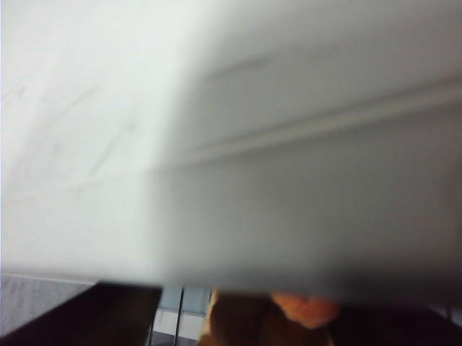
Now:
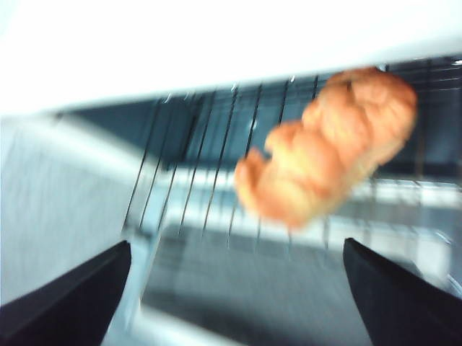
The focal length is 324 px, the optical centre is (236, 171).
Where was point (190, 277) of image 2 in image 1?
out of view
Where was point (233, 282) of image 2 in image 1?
out of view
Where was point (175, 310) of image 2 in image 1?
out of view
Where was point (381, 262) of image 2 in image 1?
on the gripper
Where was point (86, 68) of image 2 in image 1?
out of view
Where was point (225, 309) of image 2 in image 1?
out of view
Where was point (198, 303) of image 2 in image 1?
out of view
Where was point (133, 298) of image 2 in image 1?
out of view
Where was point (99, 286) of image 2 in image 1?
on the gripper
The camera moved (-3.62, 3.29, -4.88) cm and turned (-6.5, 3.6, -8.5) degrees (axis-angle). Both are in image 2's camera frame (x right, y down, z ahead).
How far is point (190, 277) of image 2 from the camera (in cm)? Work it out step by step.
Match in image 1: out of view, so can't triangulate
Depth: about 32.2 cm
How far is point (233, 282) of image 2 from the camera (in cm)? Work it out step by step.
Match in image 1: out of view, so can't triangulate
Depth: about 29.5 cm
